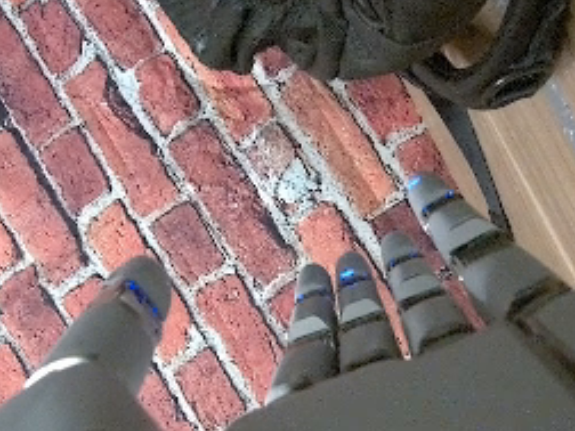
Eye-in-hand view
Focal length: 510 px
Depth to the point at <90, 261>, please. 61.0 cm
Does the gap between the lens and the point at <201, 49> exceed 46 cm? No
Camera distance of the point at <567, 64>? 27.6 cm
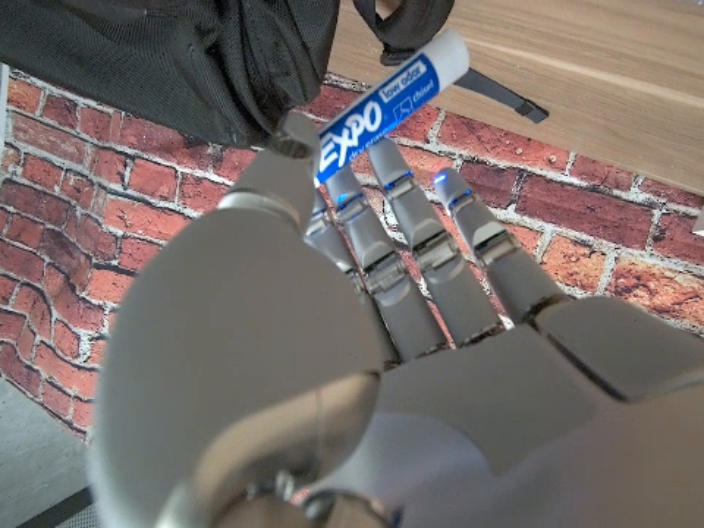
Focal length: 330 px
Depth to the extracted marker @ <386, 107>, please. 13.5 cm
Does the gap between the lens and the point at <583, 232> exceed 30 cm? Yes
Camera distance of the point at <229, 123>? 28.8 cm
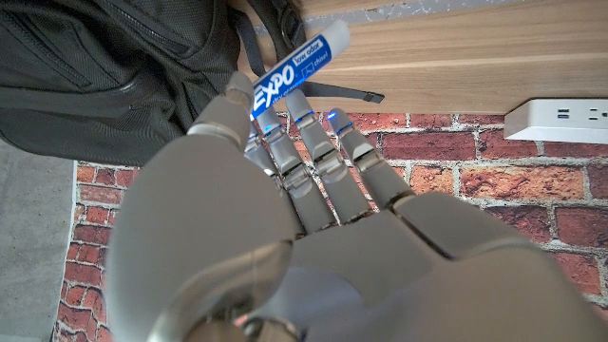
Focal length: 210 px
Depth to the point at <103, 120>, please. 25.2 cm
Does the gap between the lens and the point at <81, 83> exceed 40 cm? No
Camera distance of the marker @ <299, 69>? 13.6 cm
